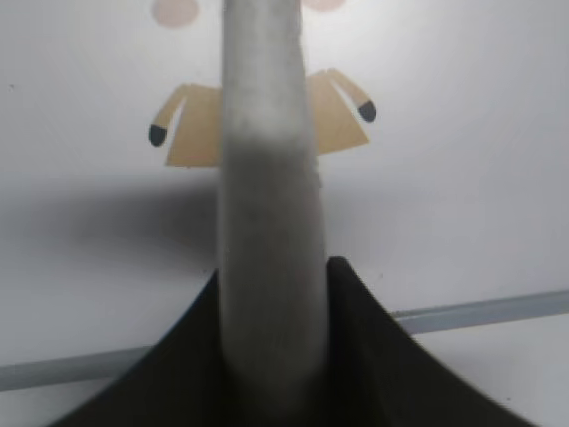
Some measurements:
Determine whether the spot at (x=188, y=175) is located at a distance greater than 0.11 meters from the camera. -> yep
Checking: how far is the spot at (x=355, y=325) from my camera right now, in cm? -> About 8.9 centimeters.
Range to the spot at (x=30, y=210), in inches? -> The spot at (x=30, y=210) sits about 5.8 inches away.
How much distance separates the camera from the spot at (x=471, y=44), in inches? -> It's roughly 5.7 inches from the lens.
